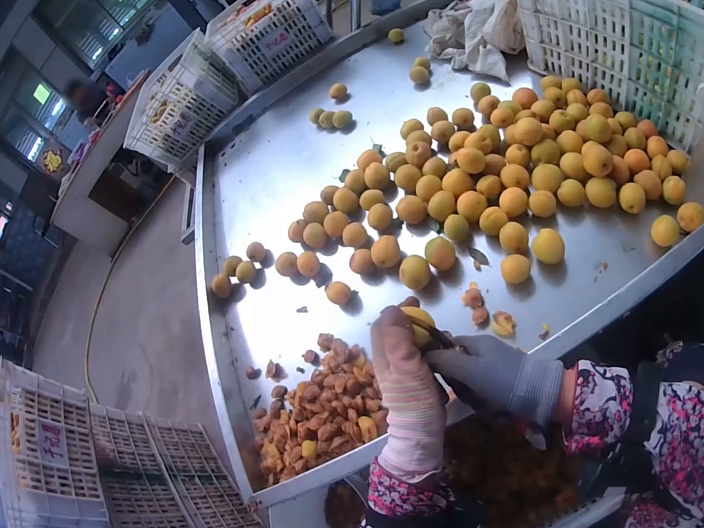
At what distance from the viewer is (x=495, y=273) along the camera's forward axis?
454 mm

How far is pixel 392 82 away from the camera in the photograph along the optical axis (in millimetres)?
765

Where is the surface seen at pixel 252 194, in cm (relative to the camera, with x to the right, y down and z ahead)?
(-24.3, -16.5, 80.3)

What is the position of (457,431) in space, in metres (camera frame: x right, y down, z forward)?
(0.198, 0.333, 0.613)

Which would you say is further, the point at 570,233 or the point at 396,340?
the point at 570,233

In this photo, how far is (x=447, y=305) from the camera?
1.552 feet

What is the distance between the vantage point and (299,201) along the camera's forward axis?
0.703 meters

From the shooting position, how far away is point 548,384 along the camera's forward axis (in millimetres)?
225

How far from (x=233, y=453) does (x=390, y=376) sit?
1.166 ft

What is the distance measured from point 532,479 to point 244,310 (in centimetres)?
62.2

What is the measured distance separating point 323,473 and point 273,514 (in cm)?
33.0

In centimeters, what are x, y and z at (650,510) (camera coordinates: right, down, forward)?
(31.3, 27.6, 20.4)

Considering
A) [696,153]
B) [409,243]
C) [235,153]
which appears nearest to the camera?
[696,153]

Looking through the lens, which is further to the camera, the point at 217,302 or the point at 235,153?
the point at 235,153

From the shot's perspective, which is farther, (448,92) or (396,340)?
(448,92)

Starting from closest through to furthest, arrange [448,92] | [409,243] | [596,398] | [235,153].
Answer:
1. [596,398]
2. [409,243]
3. [448,92]
4. [235,153]

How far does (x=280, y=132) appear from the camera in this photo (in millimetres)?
875

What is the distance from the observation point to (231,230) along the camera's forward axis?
781mm

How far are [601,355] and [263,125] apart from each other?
1.006 metres

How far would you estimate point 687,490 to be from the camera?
0.442 ft

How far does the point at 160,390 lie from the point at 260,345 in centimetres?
101.7

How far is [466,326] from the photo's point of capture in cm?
43.8

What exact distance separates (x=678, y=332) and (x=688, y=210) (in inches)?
10.97
